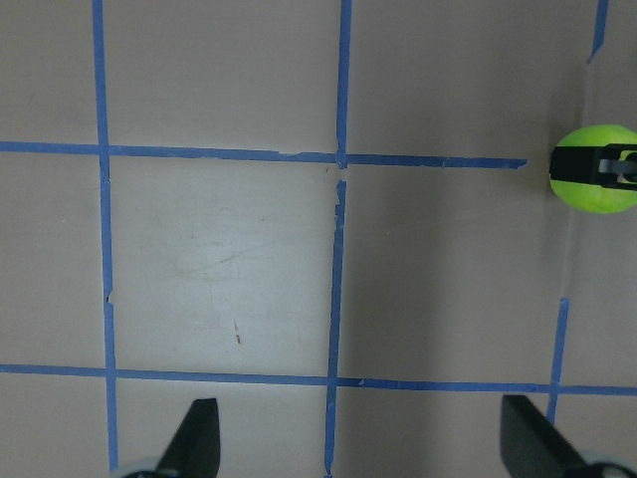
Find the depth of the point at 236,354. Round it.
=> 50 centimetres.
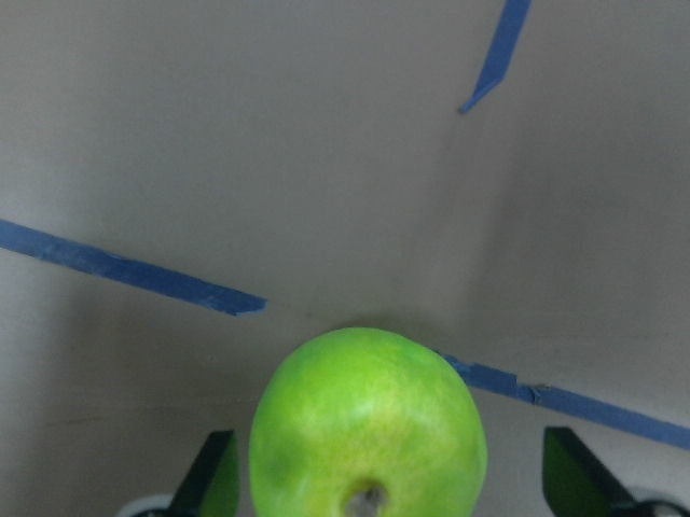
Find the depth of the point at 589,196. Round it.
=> 21 centimetres.
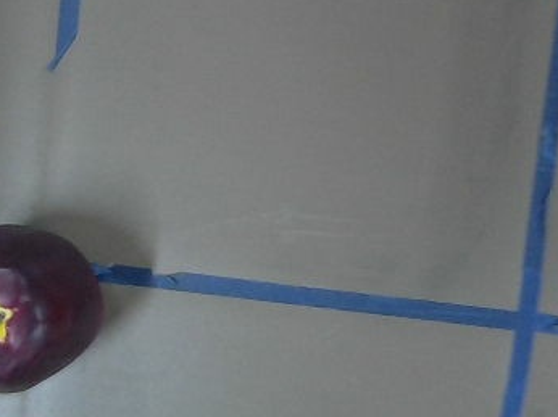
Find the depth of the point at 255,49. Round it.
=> 37 centimetres.
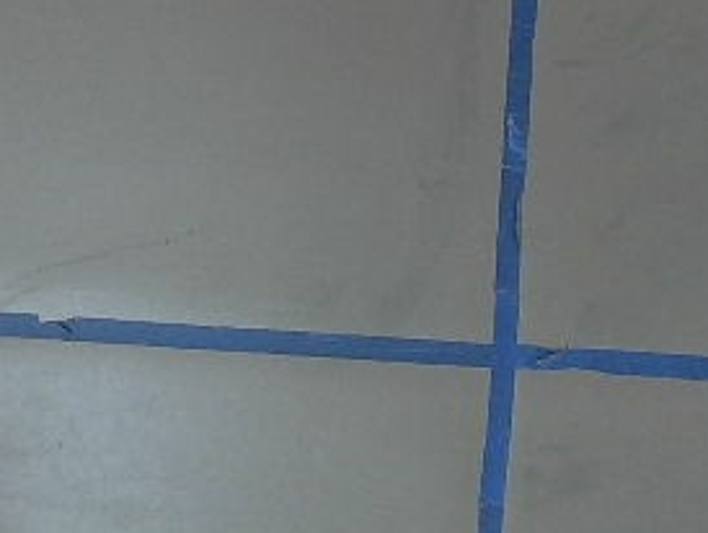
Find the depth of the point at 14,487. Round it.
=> 51 centimetres.
